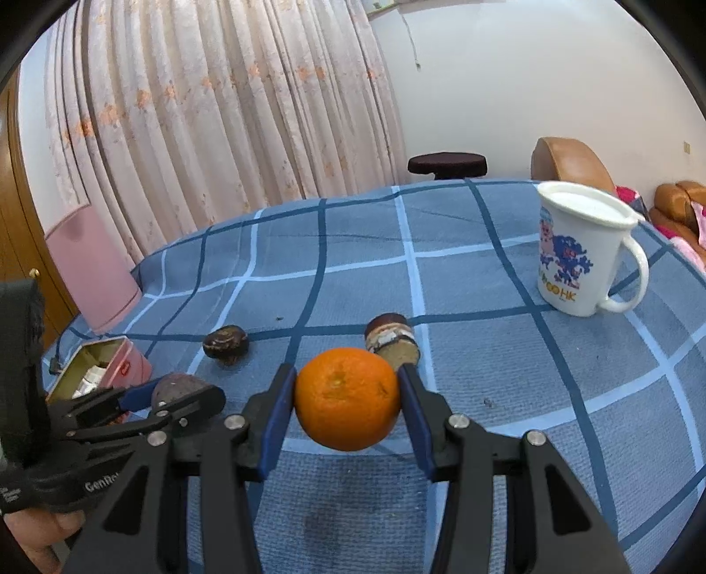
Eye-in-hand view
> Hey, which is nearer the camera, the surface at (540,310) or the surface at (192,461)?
The surface at (192,461)
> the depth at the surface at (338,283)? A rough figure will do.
288 mm
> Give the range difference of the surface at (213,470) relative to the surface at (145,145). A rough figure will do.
-691 mm
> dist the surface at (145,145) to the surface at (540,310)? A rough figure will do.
1309 mm
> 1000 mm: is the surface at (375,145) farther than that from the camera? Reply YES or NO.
YES
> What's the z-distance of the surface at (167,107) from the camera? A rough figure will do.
743 mm
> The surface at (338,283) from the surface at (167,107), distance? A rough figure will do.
1206 mm
